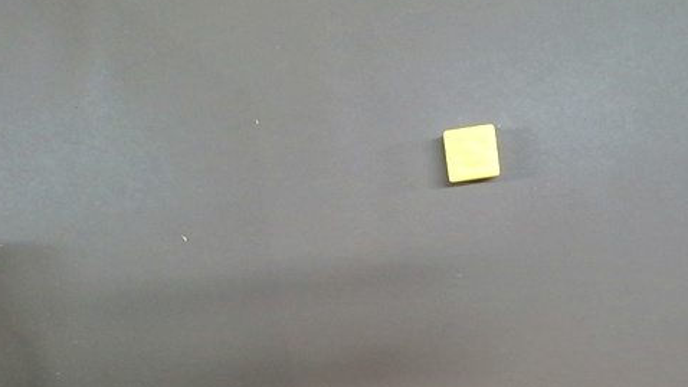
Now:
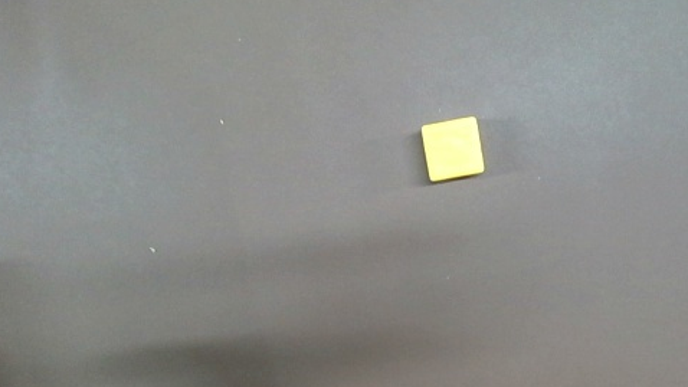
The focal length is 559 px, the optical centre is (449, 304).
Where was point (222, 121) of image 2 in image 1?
[257, 121]
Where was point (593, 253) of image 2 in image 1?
[598, 256]
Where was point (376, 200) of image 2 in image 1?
[397, 199]
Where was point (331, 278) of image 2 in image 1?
[351, 271]
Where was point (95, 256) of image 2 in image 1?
[129, 243]
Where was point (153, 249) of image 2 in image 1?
[184, 238]
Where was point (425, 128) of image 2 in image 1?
[446, 133]
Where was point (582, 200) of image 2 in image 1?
[588, 206]
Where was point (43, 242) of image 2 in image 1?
[82, 228]
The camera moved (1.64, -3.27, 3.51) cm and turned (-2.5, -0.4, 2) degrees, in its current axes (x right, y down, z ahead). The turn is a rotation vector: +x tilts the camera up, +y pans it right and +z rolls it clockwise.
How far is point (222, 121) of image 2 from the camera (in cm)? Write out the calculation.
Match in image 1: (257, 121)
Lens distortion: small
Corrected for the turn = (257, 121) rotated by (2.5, 0.4, -2) degrees = (252, 101)
Parallax in x = 252 - 222 = 30 px
Pixels from centre = 252 - 449 = -197 px
Depth = (focal length × move right - pixels from centre × move ahead) / parallax = (559 × 1.64 - (-197) × 3.51) / 30 = (916.76 - (-691.47)) / 30 = 1608.23 / 30 = 53.6 cm
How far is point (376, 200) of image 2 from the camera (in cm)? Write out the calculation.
Match in image 1: (397, 199)
Lens distortion: small
Corrected for the turn = (397, 199) rotated by (2.5, 0.4, -2) degrees = (396, 175)
Parallax in y = 175 - 200 = -25 px
Pixels from centre = 175 - 304 = -129 px
Depth = (focal length × move down - pixels from centre × move ahead) / parallax = (559 × (-3.27) - (-129) × 3.51) / (-25) = (-1827.93 - (-452.79)) / (-25) = -1375.14 / (-25) = 55.0 cm
